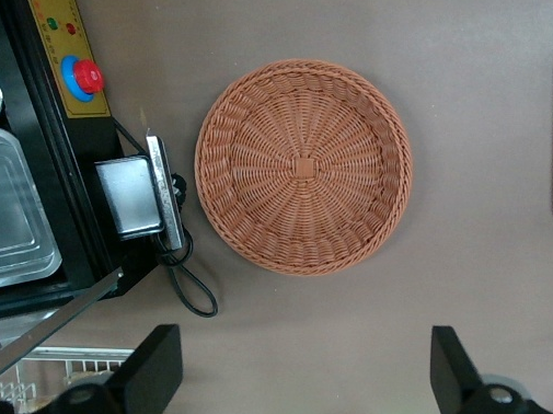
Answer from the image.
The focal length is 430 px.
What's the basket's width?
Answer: Around 0.289 m across.
